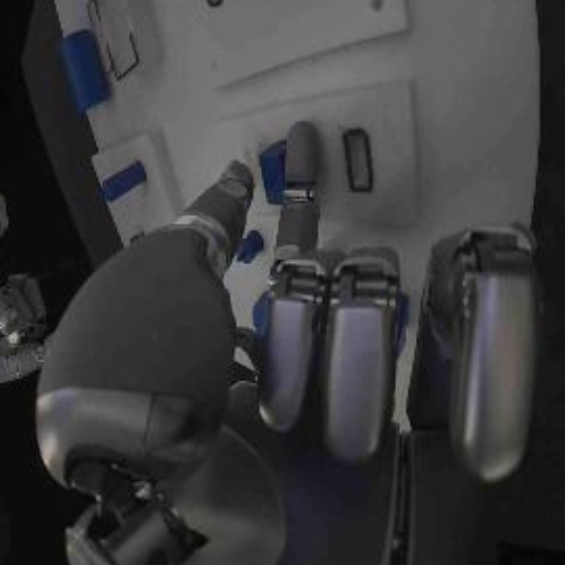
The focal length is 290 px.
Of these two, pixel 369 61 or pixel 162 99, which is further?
pixel 162 99

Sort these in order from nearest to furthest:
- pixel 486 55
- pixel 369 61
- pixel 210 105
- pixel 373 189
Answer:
pixel 486 55
pixel 369 61
pixel 373 189
pixel 210 105

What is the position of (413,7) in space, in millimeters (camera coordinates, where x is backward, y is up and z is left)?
(-79, 78, -52)

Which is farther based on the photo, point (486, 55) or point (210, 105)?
point (210, 105)

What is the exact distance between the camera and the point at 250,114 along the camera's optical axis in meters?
0.134

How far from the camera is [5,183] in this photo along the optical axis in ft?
1.813

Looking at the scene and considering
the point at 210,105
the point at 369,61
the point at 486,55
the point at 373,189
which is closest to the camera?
the point at 486,55

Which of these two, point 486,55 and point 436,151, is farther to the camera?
point 436,151

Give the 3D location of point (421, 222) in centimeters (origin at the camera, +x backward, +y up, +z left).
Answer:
(-12.3, 2.0, -6.5)

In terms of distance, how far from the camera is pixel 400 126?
99 mm

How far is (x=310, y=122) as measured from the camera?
0.118m

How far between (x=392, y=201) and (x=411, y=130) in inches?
1.08

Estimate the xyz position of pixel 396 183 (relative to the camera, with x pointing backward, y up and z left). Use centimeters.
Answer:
(-11.2, 3.2, -4.9)

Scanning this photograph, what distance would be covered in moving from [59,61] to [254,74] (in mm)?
330

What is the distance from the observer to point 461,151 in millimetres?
98

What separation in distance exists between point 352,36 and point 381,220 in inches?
2.56

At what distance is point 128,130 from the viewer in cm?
21.1

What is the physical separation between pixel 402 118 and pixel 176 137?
153 mm

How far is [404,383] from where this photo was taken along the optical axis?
7.01 inches

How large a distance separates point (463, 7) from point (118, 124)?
268mm

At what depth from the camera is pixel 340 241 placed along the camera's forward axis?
154mm

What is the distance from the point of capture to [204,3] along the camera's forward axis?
0.111 meters

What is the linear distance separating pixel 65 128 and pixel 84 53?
8.45 inches
